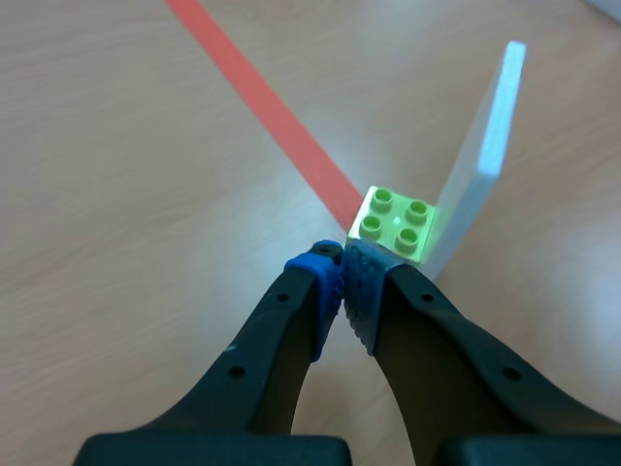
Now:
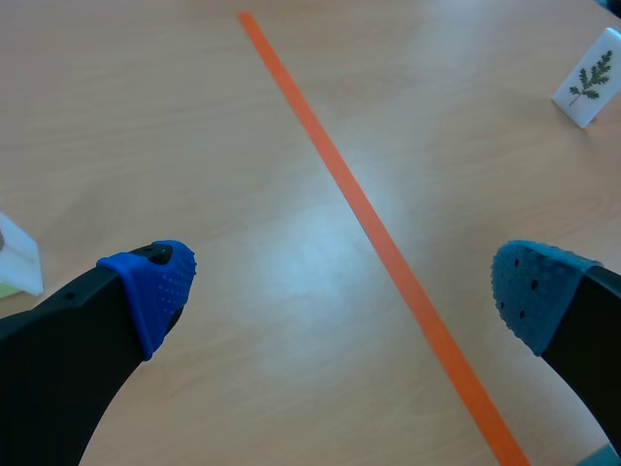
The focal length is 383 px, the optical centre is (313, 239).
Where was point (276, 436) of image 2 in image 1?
out of view
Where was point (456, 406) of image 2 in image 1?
out of view
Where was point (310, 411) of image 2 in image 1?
out of view
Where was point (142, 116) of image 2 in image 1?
out of view
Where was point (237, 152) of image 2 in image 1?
[78, 128]
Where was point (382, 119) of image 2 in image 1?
[336, 46]
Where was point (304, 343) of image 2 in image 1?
out of view
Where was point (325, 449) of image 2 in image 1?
out of view
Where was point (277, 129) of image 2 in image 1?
[154, 80]
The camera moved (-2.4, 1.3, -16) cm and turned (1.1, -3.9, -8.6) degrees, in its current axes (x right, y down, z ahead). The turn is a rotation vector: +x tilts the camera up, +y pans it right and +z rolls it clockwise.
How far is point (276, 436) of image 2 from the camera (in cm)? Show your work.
Match in image 1: out of view, so can't triangulate
Depth ≈ 24.8 cm
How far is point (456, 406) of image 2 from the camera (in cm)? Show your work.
Match in image 1: out of view, so can't triangulate
Depth ≈ 26.8 cm
